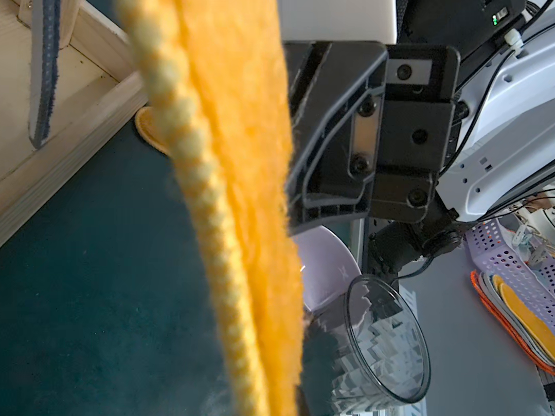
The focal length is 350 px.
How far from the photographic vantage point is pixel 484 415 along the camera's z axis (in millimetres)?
504

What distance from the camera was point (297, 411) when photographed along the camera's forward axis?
7.2 centimetres

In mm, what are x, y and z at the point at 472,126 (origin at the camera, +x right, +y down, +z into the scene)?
(143, -56, 255)

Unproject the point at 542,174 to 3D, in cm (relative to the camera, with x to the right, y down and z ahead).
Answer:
(33.0, -3.9, 43.4)

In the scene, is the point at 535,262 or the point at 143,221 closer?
the point at 143,221

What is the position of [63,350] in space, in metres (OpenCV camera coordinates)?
(-0.147, 0.092, 0.236)

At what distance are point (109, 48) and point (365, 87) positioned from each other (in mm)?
340

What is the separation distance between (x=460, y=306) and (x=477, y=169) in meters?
0.32

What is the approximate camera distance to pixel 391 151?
0.16 metres

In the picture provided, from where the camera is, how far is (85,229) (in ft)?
0.95

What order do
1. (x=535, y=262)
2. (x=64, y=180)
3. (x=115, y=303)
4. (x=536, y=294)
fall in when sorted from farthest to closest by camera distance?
(x=535, y=262)
(x=536, y=294)
(x=64, y=180)
(x=115, y=303)

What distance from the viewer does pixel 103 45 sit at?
37.3 cm

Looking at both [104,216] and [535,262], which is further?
[535,262]

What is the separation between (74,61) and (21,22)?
0.06 m

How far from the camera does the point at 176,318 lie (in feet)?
0.98

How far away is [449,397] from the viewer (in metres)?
0.47

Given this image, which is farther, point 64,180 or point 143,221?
point 143,221

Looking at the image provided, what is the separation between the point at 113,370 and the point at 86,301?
5.3 cm

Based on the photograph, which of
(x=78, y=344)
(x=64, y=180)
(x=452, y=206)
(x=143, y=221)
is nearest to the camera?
(x=78, y=344)

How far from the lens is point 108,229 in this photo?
0.30m

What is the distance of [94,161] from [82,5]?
158 millimetres

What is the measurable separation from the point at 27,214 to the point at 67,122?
110 millimetres

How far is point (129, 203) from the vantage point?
0.33m
